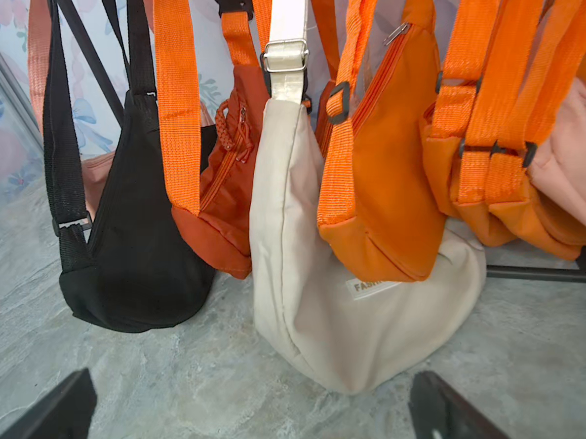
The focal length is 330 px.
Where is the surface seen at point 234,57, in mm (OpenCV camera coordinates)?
(-74, -187, 395)

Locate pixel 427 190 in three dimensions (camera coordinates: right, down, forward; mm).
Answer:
(137, -30, 362)

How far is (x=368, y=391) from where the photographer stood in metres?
0.351

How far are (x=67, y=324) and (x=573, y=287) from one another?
0.630 m

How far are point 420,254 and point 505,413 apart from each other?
0.479 ft

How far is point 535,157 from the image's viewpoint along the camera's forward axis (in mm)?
277

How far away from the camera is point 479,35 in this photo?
249 millimetres

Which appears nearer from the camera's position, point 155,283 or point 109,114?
point 155,283

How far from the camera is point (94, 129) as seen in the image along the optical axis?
754mm

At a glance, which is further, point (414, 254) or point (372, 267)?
point (414, 254)

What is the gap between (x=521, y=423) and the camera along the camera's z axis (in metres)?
0.325

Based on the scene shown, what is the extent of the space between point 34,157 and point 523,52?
1.002 metres

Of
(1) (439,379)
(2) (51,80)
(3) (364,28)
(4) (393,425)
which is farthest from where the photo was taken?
(4) (393,425)

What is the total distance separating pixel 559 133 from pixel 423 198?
12.1 centimetres

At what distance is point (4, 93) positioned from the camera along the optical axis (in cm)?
70.5

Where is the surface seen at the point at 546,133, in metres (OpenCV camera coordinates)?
(0.172, -0.056, 0.245)

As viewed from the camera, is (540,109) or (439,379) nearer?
(439,379)

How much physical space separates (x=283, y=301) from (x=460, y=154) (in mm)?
189

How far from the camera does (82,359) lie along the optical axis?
0.402 meters

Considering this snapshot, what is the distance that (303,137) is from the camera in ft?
0.961

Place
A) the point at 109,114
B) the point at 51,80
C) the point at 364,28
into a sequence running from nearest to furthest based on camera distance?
the point at 364,28, the point at 51,80, the point at 109,114

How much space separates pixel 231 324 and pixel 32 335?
28.7 centimetres

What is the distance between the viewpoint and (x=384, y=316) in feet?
1.275
